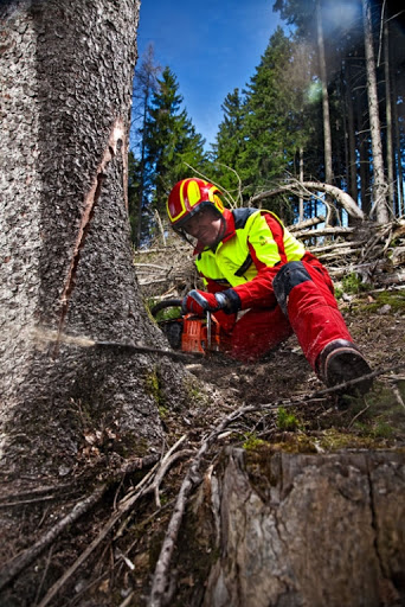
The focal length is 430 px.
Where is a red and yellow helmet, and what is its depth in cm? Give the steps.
Pixel: (191, 199)
Edge pixels: (167, 211), (217, 187)
Size in pixels = √((217 − 167)² + (211 − 187)²) = 55 px
Physical size ≈ 26.8 cm
Distance = focal length × physical size / size in pixels = 430 × 26.8 / 55 = 209.5 cm
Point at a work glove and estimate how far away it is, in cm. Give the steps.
Pixel: (211, 302)
Edge pixels: (181, 305), (239, 300)
Size in pixels = √((239 − 181)² + (305 − 300)²) = 58 px
Physical size ≈ 26.1 cm
Distance = focal length × physical size / size in pixels = 430 × 26.1 / 58 = 193.5 cm
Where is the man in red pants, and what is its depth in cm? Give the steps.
Pixel: (264, 285)
Edge pixels: (172, 190), (366, 391)
Size in pixels = √((366 − 172)² + (391 − 190)²) = 279 px
Physical size ≈ 130.5 cm
Distance = focal length × physical size / size in pixels = 430 × 130.5 / 279 = 201.1 cm
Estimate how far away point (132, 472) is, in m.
1.041
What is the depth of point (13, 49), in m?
1.154
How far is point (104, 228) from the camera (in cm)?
121.2
